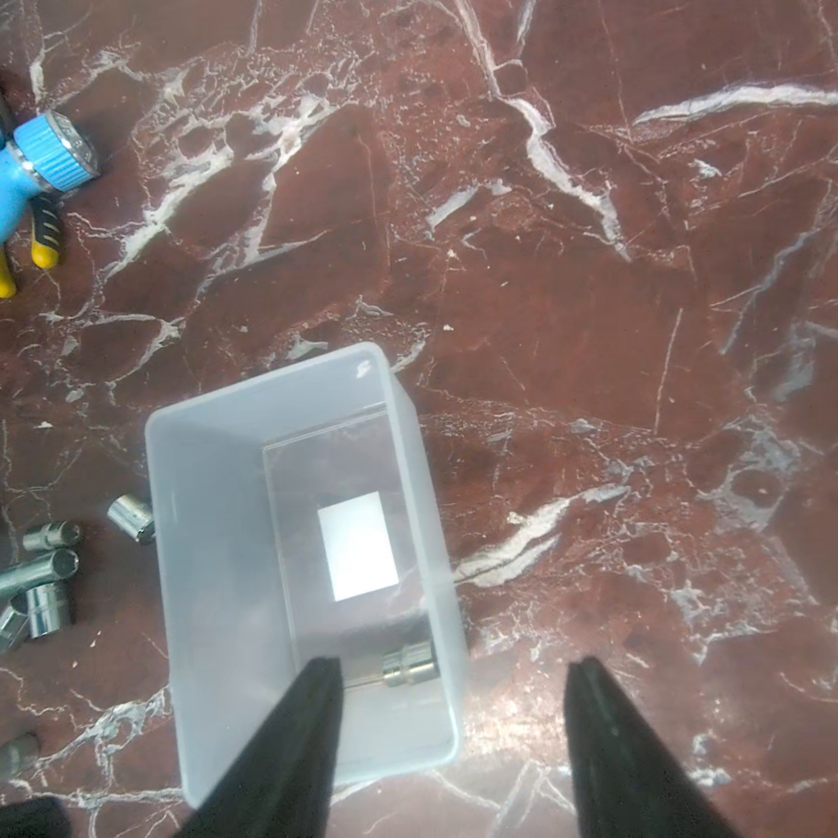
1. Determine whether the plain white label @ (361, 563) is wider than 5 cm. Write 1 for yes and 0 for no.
0
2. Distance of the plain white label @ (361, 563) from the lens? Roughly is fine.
Around 0.25 m.
